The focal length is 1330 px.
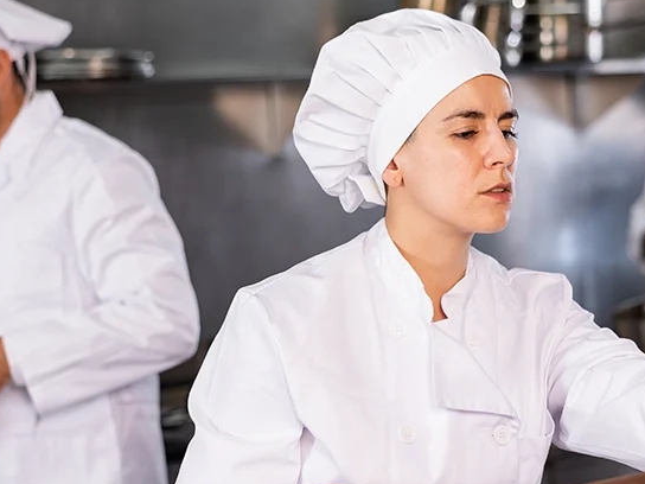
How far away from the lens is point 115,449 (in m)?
2.57

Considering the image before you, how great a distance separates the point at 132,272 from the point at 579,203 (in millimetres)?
2061

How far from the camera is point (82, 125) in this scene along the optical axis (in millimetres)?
2707

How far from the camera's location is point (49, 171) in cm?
260

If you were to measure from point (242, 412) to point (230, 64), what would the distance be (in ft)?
7.14

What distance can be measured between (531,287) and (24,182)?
1.18m

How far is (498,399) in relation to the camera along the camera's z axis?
1674mm

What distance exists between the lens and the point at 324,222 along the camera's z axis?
12.6 feet

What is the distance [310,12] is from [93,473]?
1.70m

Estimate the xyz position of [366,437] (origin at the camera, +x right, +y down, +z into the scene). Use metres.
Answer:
(0.05, 0.24, 1.63)

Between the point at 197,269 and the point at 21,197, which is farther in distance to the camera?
the point at 197,269

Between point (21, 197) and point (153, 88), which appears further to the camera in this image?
point (153, 88)

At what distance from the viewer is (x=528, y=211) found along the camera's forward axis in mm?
4114

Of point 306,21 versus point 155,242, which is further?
point 306,21

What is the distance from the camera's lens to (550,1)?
369 centimetres

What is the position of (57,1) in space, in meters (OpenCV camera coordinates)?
(-0.69, -0.63, 3.48)

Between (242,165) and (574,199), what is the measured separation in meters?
1.11

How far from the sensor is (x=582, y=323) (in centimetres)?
184

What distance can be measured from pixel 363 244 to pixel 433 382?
24 centimetres

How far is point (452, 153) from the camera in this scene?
5.68 feet

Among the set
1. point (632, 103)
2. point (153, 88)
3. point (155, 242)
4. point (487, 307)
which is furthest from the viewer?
point (632, 103)

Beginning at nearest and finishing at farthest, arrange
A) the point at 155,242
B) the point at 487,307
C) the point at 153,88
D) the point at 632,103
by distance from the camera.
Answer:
the point at 487,307 → the point at 155,242 → the point at 153,88 → the point at 632,103

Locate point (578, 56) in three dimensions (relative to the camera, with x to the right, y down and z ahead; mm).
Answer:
(713, -518, 3698)
